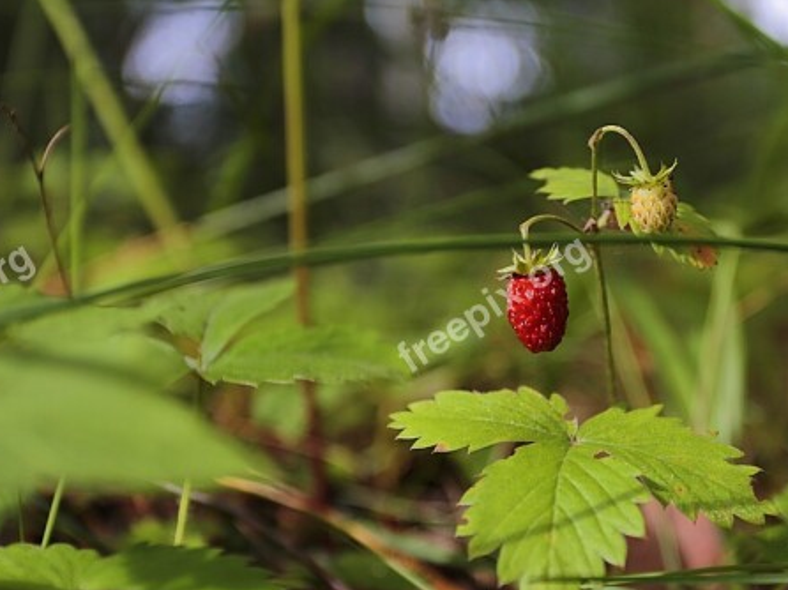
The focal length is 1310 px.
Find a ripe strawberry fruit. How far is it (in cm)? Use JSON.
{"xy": [537, 308], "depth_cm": 21.1}
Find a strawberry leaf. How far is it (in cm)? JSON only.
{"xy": [575, 481], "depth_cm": 19.5}
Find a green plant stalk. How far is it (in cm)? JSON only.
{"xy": [297, 159], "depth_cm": 28.8}
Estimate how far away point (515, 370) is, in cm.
35.5
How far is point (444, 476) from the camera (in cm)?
31.3
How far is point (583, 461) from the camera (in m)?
0.198
